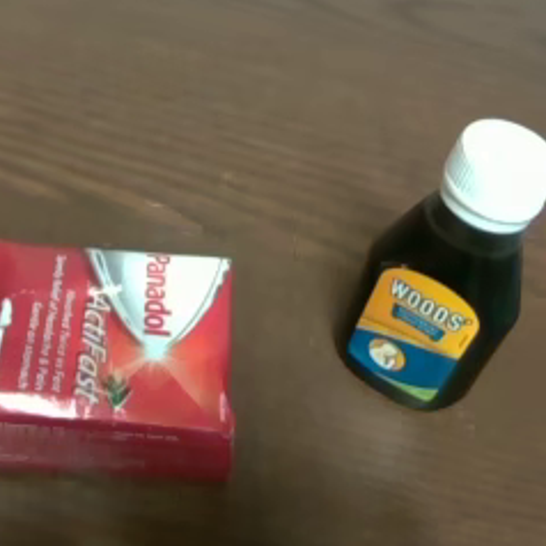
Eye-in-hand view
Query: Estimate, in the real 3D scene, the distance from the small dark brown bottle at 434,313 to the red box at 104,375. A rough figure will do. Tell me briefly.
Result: Just about 11 cm.
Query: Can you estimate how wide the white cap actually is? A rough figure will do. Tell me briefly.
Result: I'd put it at 3 cm.
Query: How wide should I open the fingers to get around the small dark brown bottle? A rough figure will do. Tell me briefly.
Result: Just about 5 cm.
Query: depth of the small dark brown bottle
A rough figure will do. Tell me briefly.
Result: About 24 cm from the camera.
